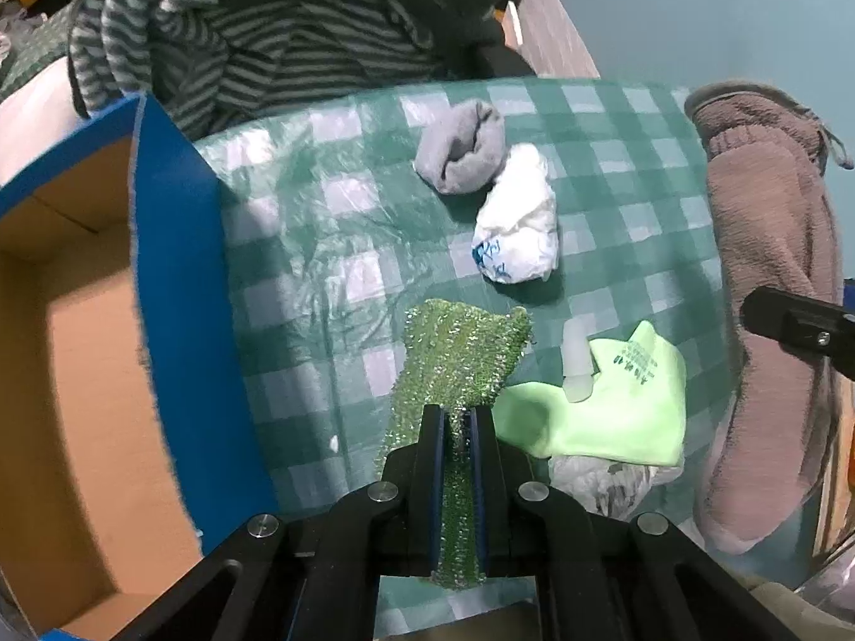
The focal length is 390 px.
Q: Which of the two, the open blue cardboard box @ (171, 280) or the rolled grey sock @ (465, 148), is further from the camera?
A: It would be the rolled grey sock.
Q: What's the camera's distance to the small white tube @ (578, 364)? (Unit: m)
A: About 0.238 m.
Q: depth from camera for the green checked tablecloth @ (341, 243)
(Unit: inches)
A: The green checked tablecloth @ (341, 243) sits about 9.5 in away.
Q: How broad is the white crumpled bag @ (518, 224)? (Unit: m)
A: Around 0.047 m across.
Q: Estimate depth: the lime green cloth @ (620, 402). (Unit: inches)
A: Its depth is about 9.5 in.
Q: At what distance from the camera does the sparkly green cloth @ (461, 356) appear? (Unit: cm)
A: I'd say 14.0 cm.
